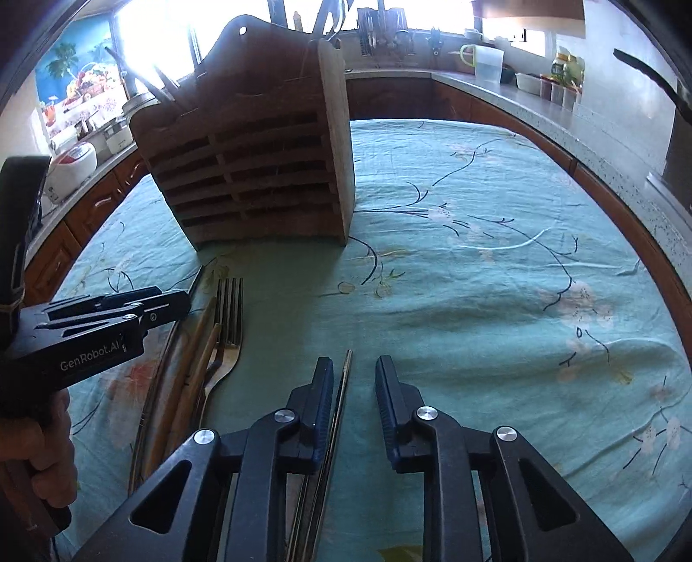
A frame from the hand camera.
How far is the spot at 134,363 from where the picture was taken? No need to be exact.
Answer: 14 centimeters
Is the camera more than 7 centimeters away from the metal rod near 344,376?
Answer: yep
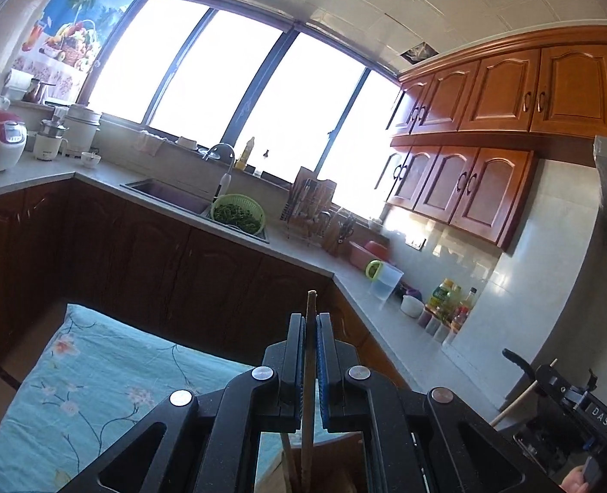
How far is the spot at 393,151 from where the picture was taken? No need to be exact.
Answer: 173 centimeters
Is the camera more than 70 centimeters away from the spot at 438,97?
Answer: yep
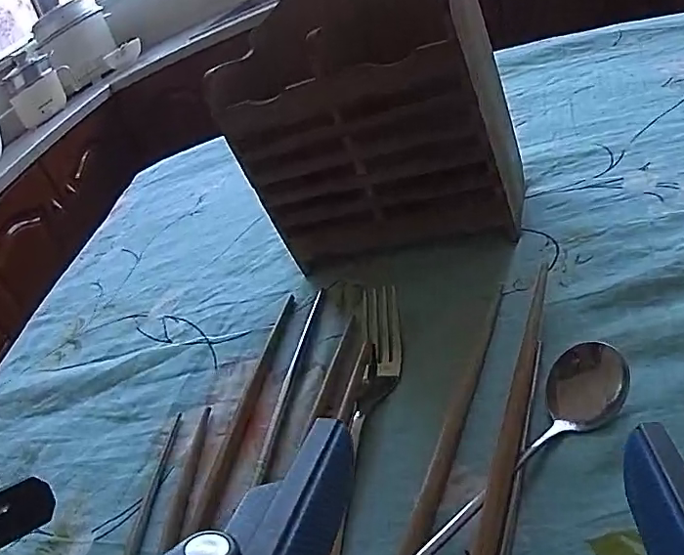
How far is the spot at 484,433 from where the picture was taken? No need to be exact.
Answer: 23 centimeters
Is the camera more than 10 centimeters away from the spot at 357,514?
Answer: yep
